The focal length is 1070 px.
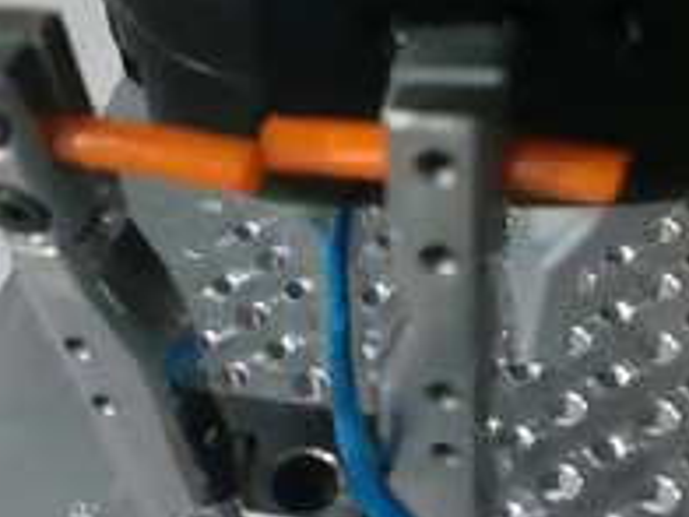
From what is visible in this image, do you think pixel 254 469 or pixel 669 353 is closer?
pixel 254 469

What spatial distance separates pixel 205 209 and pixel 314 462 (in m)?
0.209

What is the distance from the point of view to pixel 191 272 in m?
0.279

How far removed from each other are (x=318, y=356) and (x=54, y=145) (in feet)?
0.613

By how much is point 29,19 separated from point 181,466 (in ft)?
0.129

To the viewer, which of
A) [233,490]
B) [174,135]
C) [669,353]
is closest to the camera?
[174,135]

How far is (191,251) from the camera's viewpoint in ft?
0.936

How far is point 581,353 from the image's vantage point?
244mm

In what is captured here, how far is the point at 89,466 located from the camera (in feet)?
0.785

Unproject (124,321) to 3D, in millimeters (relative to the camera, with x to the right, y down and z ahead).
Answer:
(-16, 4, 76)

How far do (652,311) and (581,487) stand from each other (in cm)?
5.3

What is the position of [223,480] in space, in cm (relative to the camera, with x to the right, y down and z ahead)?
(-1.0, 1.9, 9.2)

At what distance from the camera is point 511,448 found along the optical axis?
23.2 centimetres

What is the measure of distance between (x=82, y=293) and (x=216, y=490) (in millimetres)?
26

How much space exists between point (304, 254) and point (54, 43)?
213 millimetres

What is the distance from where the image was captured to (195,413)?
0.086 metres

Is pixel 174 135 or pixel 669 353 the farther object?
pixel 669 353

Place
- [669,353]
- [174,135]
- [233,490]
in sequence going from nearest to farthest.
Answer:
[174,135], [233,490], [669,353]

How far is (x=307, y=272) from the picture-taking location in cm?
27.2

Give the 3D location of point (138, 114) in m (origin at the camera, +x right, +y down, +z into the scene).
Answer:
(-0.065, -0.045, 0.338)

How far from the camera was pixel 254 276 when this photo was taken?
275mm

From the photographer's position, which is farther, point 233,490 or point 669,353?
point 669,353

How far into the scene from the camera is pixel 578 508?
8.45 inches
